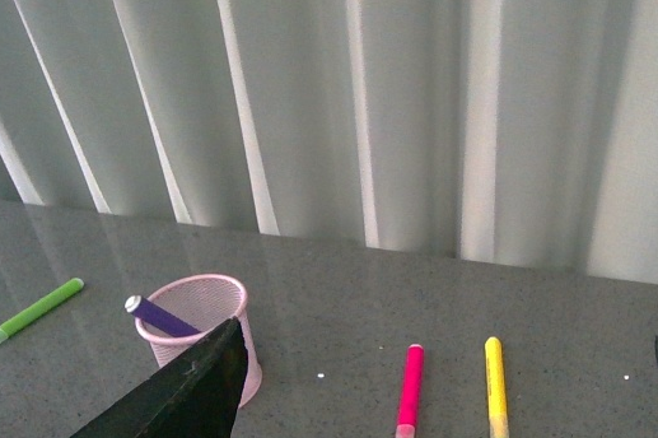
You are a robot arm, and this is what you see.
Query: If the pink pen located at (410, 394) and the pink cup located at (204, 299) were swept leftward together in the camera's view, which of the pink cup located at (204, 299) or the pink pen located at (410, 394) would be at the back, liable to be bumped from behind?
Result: the pink pen
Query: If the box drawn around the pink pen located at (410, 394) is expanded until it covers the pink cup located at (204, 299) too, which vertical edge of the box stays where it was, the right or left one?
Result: right
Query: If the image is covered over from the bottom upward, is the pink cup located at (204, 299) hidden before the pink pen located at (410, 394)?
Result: no
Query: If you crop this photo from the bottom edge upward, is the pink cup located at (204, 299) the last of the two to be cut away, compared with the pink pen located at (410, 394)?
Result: yes
